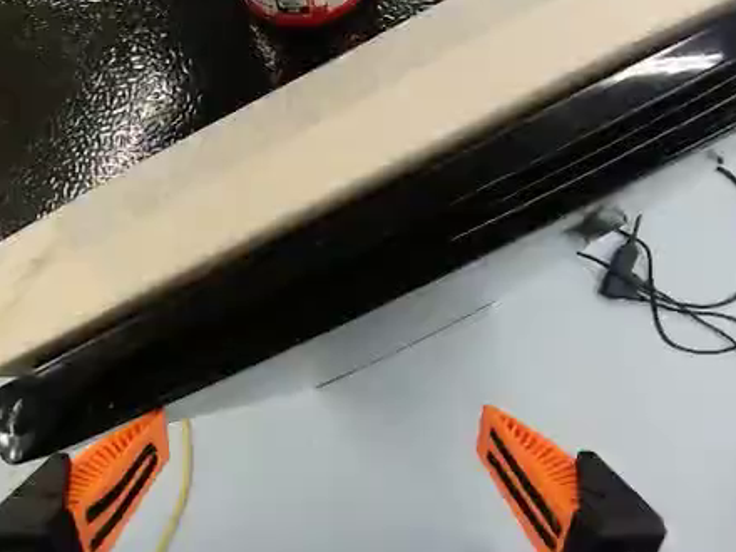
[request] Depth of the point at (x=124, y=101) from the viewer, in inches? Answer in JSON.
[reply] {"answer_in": 7.0}
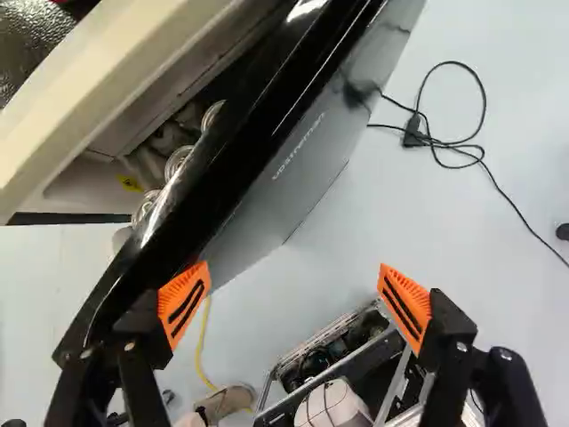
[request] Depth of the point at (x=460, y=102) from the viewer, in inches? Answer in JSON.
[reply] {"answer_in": 33.5}
